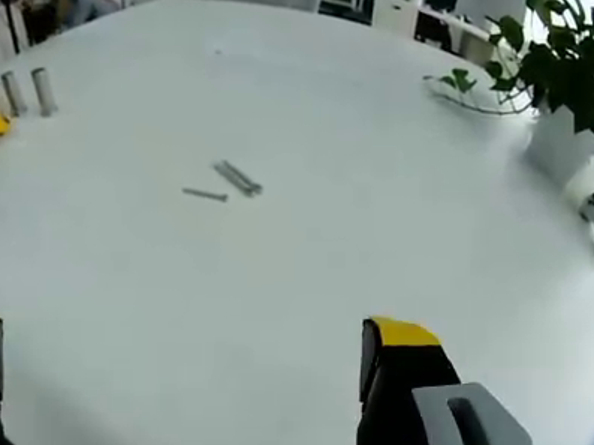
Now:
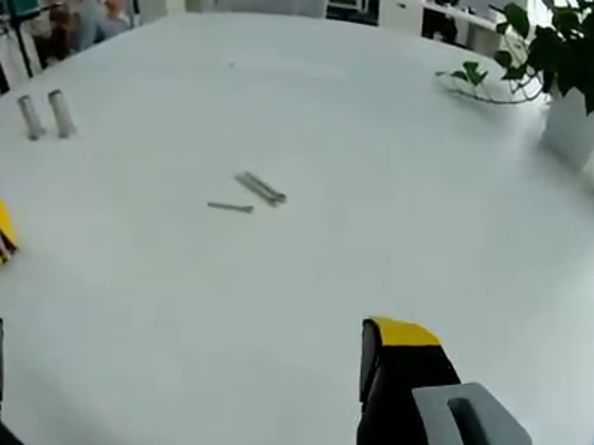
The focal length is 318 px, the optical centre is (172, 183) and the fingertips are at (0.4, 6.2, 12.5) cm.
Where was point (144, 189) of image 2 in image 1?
[122, 172]
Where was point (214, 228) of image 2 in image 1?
[193, 216]
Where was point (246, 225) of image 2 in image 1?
[224, 215]
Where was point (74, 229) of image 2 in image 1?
[52, 210]
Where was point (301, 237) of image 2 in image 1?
[277, 230]
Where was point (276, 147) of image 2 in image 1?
[257, 138]
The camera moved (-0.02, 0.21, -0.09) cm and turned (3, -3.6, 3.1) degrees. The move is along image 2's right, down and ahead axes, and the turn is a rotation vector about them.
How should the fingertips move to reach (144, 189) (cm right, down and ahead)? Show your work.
Same point in image 1: (122, 172)
Lens distortion: small
Corrected for the turn = (122, 172) rotated by (-3, 3.6, -3.1) degrees = (142, 191)
Parallax in x = 142 - 144 = -2 px, too small to triangulate
Depth by eye ≈ 30.4 cm
Right of the camera = (x - centre x) * depth / focal length = (144 - 172) * 30.4 / 318 = -2.7 cm
Down from the camera = (y - centre y) * depth / focal length = (189 - 183) * 30.4 / 318 = 0.6 cm
Offset = (right, down, depth) - fingertips = (-2.7, 0.6, 30.4) - (0.4, 6.2, 12.5) = (-3.1, -5.6, 17.9) cm
Between the fingers? no
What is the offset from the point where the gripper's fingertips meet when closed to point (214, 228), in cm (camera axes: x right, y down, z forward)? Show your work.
Same point in image 1: (193, 216)
Lens distortion: small
Corrected for the turn = (193, 216) rotated by (-3, 3.6, -3.1) degrees = (216, 231)
Parallax in y = 231 - 228 = 3 px, too small to triangulate
Depth by eye ≈ 25.2 cm
Right of the camera = (x - centre x) * depth / focal length = (214 - 172) * 25.2 / 318 = 3.3 cm
Down from the camera = (y - centre y) * depth / focal length = (228 - 183) * 25.2 / 318 = 3.6 cm
Offset = (right, down, depth) - fingertips = (3.3, 3.6, 25.2) - (0.4, 6.2, 12.5) = (2.9, -2.6, 12.7) cm
Between the fingers? no
